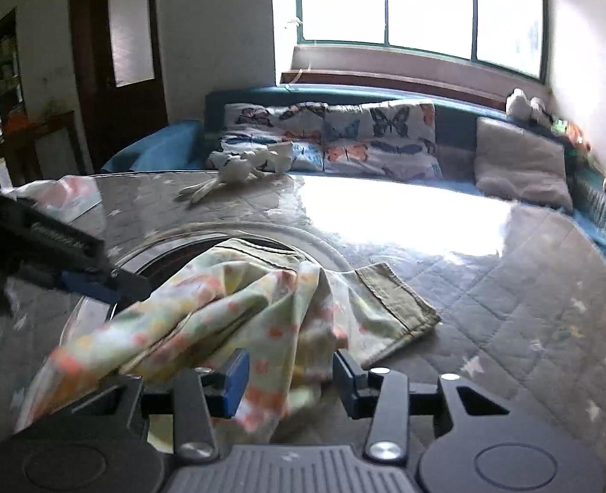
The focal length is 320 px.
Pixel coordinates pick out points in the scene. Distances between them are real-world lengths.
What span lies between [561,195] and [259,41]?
1.899 metres

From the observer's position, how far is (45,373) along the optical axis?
0.123m

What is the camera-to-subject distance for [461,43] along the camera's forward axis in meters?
1.982

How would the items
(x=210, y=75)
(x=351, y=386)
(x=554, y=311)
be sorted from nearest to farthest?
(x=351, y=386) → (x=554, y=311) → (x=210, y=75)

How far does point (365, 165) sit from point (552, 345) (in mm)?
1338

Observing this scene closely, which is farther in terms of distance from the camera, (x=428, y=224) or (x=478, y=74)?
(x=478, y=74)

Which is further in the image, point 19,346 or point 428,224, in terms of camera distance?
point 428,224

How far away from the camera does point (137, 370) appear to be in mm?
177

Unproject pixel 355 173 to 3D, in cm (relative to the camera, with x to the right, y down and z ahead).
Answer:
(25.0, -34.9, 150.3)

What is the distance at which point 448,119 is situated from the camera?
1565 millimetres

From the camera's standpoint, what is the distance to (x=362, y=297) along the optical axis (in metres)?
0.313

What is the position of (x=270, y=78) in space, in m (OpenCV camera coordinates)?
(-0.189, -1.037, 1.791)

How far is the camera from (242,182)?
0.570 m

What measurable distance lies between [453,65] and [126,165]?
7.482 feet

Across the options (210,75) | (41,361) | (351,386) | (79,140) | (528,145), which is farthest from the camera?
(79,140)

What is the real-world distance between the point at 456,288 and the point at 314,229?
0.651 ft

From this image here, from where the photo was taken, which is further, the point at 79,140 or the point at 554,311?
the point at 79,140

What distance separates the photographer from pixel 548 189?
4.299ft

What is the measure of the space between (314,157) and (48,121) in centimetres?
219.9

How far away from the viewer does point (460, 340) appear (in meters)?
0.267

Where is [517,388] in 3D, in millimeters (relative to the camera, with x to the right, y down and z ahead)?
(189, 117, 216)

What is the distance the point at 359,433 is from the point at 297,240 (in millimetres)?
263

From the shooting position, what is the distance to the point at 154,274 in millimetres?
361
